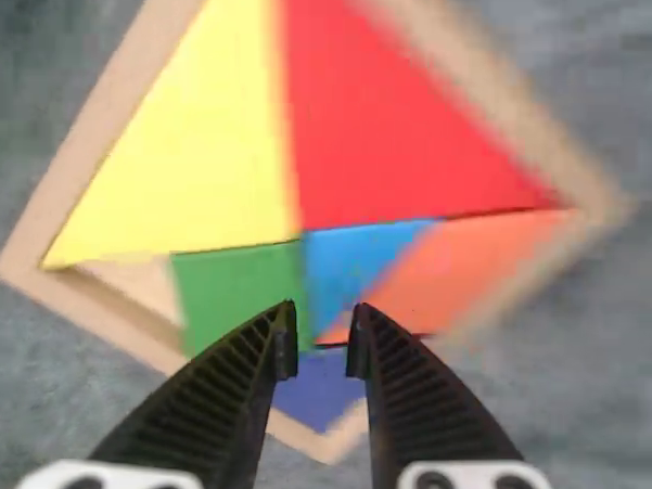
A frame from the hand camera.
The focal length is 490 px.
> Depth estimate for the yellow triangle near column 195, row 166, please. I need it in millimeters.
123mm
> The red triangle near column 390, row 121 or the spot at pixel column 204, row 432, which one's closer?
the spot at pixel column 204, row 432
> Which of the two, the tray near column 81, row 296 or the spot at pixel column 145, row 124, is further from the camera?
the tray near column 81, row 296
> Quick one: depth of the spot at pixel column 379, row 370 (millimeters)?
102mm
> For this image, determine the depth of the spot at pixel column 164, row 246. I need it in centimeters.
13.4cm
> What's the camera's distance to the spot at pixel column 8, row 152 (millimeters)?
131mm
